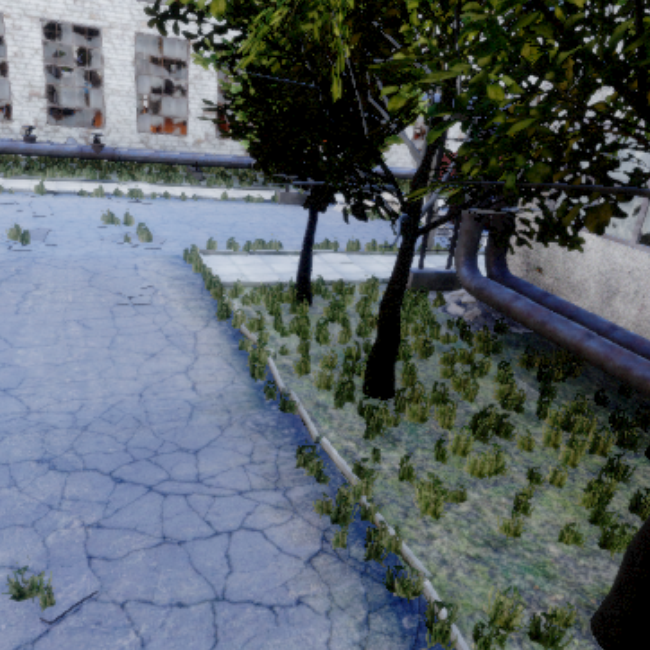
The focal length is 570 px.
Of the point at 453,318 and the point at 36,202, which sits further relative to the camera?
the point at 36,202

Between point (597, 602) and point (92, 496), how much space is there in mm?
6254

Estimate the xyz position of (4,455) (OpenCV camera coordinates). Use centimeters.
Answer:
(-438, 179, 798)

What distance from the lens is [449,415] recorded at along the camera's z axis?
32.7 ft

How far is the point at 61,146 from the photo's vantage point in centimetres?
2809

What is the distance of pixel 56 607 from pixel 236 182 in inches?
1111

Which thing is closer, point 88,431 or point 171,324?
point 88,431

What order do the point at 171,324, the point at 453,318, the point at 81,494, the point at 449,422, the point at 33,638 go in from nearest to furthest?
the point at 33,638
the point at 81,494
the point at 449,422
the point at 171,324
the point at 453,318

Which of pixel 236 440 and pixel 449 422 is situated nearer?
pixel 236 440

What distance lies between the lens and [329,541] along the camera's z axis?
7.05 m

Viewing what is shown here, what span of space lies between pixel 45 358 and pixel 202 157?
22110 mm

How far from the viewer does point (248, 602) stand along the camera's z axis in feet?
20.0

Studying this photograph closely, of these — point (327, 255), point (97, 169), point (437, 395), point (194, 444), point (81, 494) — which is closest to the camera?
point (81, 494)

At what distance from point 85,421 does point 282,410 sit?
3086 millimetres

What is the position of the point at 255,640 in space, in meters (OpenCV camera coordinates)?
(-0.68, 3.13, 5.69)

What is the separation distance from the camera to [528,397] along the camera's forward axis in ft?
36.9

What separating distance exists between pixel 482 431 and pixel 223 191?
22.4m

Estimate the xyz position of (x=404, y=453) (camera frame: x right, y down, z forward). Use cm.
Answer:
(127, 203, 900)

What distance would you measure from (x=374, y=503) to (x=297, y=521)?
1.01 m

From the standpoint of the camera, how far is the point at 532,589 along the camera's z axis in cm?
664

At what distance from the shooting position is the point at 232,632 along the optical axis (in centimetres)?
574

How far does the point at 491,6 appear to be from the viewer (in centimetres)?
366

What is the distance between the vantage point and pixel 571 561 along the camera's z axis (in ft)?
23.4
